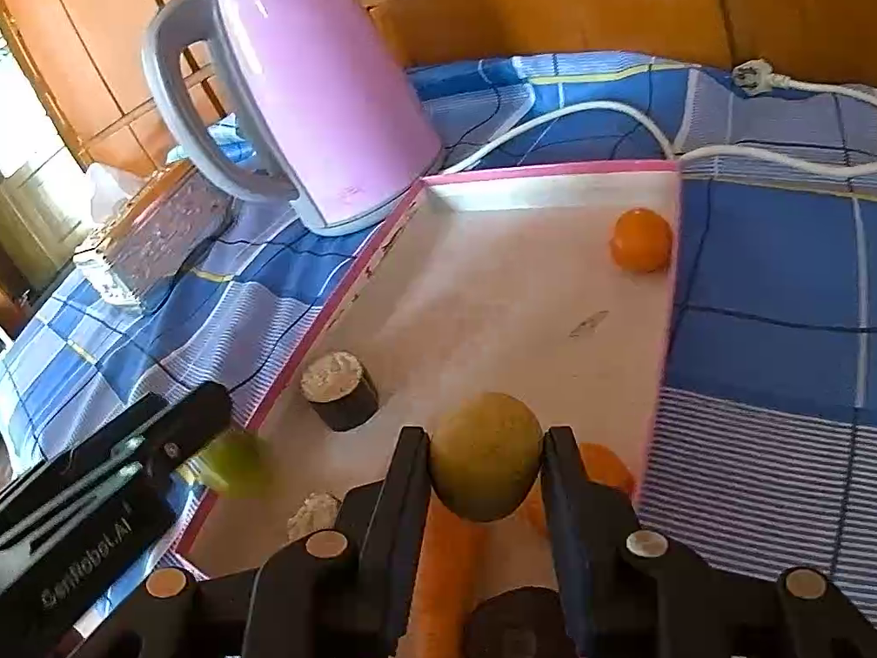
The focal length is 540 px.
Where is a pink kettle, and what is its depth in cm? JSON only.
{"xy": [333, 121], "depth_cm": 37.7}
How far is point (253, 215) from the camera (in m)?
0.555
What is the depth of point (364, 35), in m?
0.370
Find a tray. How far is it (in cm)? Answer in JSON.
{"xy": [488, 282], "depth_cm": 32.1}
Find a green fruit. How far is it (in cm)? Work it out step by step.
Location: (484, 454)
Edge pixels: (448, 507), (523, 404)
Size in pixels = √((523 − 448)² + (507 − 404)²) = 127 px
Real size ≈ 2.7 cm
Depth = focal length × real size / size in pixels = 540 × 2.7 / 127 = 11.5 cm
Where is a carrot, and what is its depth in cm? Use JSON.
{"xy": [450, 557], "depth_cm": 17.7}
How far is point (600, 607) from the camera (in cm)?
6.8
